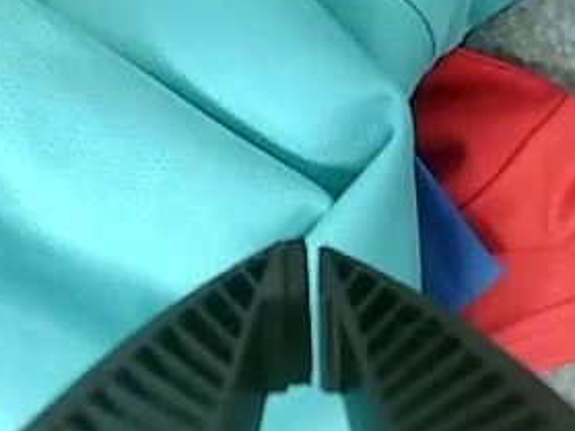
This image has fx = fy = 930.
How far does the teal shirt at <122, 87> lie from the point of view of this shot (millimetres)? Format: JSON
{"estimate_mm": 164}
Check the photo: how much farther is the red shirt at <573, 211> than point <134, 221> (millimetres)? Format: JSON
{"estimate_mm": 73}
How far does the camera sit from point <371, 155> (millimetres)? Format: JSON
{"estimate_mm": 176}
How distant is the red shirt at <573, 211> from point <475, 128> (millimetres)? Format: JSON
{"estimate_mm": 34}
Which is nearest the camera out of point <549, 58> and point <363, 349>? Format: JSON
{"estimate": "point <363, 349>"}
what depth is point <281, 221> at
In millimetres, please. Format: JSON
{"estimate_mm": 166}
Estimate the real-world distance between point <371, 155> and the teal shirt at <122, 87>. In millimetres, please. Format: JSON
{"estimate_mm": 48}
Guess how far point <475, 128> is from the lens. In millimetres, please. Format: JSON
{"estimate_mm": 231}
